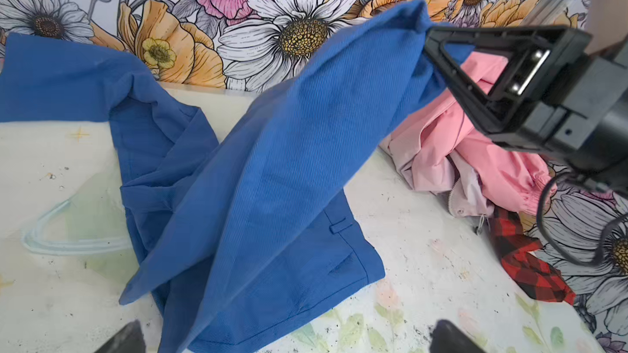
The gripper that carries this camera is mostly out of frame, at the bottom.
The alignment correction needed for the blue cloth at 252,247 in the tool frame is 3 cm to the left and 6 cm down.
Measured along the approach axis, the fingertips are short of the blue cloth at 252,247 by 12 cm.
